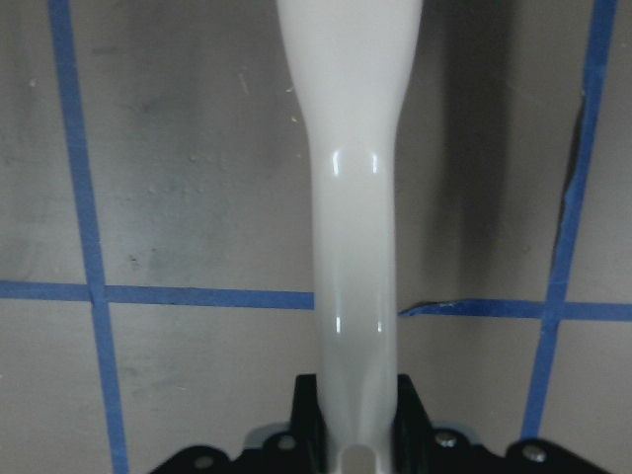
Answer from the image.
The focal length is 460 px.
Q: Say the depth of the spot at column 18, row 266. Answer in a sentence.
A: The camera is separated from the spot at column 18, row 266 by 23.9 cm.
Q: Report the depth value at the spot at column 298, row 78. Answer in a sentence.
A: The spot at column 298, row 78 is at a depth of 12.6 cm.
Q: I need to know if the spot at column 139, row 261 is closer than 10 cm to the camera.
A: No.
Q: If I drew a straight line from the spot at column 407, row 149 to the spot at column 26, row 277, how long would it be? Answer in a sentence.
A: The real-world distance between the spot at column 407, row 149 and the spot at column 26, row 277 is approximately 20.7 cm.
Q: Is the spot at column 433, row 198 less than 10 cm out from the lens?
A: No.
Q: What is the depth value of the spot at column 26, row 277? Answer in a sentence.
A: Seen from the camera, the spot at column 26, row 277 lies at a depth of 24.1 cm.
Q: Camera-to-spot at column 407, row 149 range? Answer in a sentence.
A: From the viewpoint of this photo, the spot at column 407, row 149 is 21.4 cm away.
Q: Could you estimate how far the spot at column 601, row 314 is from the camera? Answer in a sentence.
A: In this image, the depth of the spot at column 601, row 314 is roughly 23.6 cm.
